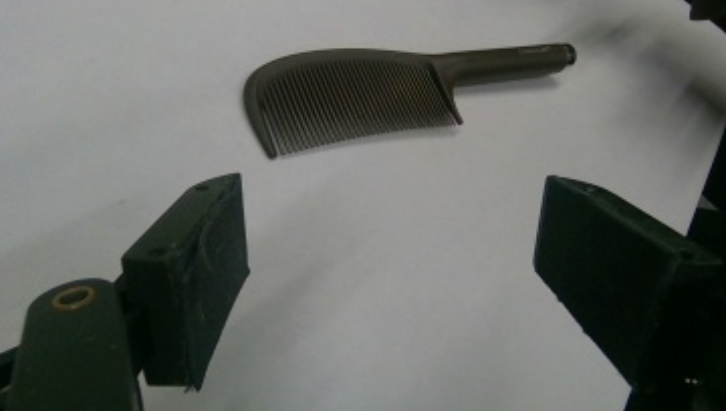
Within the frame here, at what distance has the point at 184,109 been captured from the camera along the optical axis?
176 mm

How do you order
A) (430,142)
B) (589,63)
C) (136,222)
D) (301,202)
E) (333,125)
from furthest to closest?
1. (589,63)
2. (430,142)
3. (333,125)
4. (301,202)
5. (136,222)

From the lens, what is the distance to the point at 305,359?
0.147 m

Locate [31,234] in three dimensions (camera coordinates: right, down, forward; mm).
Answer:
(-104, 9, 133)

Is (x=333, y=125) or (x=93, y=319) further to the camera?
(x=333, y=125)

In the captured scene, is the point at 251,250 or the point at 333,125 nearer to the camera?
the point at 251,250

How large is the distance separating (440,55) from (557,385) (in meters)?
0.173

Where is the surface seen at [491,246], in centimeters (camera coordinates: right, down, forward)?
(5.8, 1.9, 20.3)

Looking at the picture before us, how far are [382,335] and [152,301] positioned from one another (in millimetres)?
108

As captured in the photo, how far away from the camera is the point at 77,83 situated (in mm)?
164

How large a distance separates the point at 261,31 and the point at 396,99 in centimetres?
7.6

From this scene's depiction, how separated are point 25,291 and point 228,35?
13.9 cm

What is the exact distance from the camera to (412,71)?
228 mm

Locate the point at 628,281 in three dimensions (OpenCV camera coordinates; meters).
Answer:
(0.048, 0.014, 0.080)

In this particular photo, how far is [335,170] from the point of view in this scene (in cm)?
19.1

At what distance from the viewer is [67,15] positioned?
177 millimetres

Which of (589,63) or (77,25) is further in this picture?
(589,63)

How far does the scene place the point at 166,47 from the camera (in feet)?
0.618

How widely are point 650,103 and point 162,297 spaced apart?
1.229ft

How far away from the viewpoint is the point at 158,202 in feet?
0.502

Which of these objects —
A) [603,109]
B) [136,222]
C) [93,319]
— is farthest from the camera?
[603,109]

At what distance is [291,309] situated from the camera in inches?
6.04
